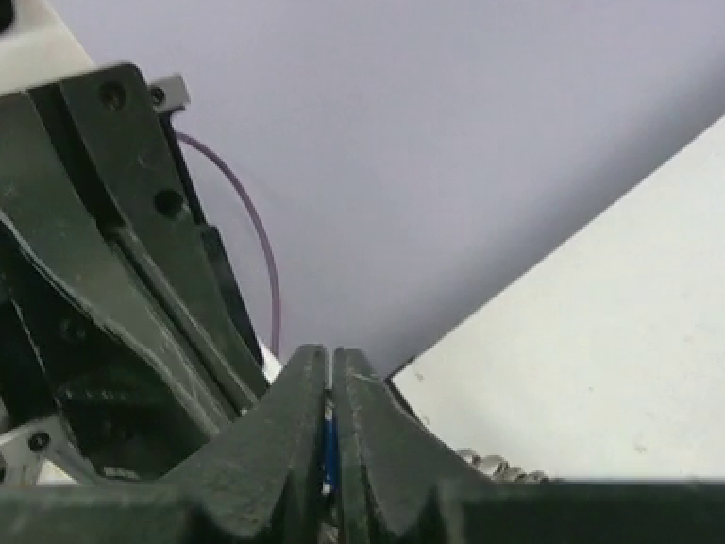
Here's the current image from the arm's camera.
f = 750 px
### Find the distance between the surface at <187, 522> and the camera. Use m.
0.039 m

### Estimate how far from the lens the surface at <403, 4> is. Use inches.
29.8 in

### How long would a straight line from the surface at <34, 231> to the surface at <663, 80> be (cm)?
87.3 cm

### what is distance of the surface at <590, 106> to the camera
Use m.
0.874 m

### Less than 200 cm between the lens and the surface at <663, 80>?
Yep

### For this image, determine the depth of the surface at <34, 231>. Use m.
0.169 m

